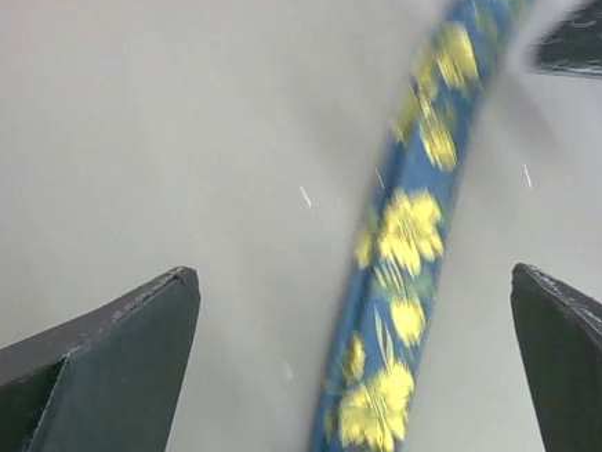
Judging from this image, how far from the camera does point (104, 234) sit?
27.1cm

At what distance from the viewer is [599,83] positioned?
378mm

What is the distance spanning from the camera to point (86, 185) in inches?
10.91

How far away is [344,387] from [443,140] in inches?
5.98

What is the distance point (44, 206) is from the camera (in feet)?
0.885

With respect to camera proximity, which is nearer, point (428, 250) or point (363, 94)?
point (428, 250)

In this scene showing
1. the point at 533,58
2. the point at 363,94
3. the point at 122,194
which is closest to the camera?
the point at 533,58

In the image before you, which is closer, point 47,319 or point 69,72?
point 47,319

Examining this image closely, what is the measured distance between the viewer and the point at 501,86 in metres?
0.357

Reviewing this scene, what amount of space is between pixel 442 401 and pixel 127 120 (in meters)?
0.222

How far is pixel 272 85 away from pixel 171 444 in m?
0.198

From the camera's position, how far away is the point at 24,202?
26.9cm

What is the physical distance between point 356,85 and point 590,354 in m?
0.262

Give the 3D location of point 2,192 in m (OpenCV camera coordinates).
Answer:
(-0.142, -0.016, 0.268)

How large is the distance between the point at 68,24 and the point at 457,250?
0.828 ft

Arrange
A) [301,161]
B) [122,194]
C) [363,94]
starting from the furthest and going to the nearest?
[363,94] → [301,161] → [122,194]

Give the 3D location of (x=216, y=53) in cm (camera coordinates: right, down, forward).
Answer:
(-4.9, -10.1, 31.8)

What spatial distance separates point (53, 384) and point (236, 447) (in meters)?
0.185

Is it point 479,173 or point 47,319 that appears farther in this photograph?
point 479,173

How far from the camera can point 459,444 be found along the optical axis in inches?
10.70

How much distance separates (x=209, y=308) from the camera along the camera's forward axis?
0.270 m

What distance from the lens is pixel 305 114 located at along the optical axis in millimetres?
317

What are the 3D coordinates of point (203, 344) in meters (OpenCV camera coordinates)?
(-0.046, 0.056, 0.264)
